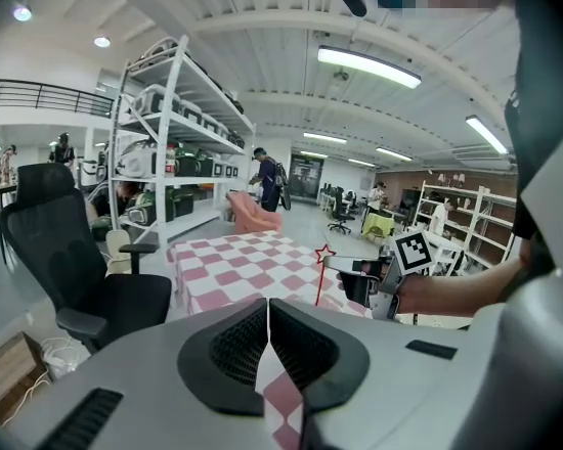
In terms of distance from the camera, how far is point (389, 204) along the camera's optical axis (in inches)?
204.31

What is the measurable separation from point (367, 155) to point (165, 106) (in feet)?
18.831

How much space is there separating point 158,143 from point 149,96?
40.0 cm

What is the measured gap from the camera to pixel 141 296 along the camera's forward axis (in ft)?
1.963

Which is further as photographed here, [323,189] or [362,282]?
[323,189]

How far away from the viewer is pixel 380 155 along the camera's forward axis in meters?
4.664

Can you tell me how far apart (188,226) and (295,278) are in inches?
40.76

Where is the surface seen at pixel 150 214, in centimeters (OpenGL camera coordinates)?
(-93.3, 7.6, -89.2)

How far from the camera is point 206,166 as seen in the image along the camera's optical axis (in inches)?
57.54

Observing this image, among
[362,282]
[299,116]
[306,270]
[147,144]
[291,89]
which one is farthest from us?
[299,116]

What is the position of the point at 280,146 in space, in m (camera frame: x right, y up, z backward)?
(0.014, 2.622, -4.846)

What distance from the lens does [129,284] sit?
2.064 feet

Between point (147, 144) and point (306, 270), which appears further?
point (147, 144)

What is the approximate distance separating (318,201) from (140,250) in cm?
515.1

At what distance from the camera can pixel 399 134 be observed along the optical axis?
10.270 ft

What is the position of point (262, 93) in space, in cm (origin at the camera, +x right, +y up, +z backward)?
(-34.5, 277.7, -265.2)

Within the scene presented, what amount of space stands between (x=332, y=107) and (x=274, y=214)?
8.297 ft

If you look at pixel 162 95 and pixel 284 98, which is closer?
pixel 162 95

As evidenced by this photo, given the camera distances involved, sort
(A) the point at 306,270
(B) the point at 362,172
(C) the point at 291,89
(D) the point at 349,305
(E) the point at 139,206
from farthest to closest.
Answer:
(B) the point at 362,172 → (C) the point at 291,89 → (E) the point at 139,206 → (A) the point at 306,270 → (D) the point at 349,305

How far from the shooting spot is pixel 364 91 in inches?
79.74

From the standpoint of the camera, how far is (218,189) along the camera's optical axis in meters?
2.684

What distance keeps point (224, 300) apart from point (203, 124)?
1571 millimetres

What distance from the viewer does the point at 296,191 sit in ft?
17.289
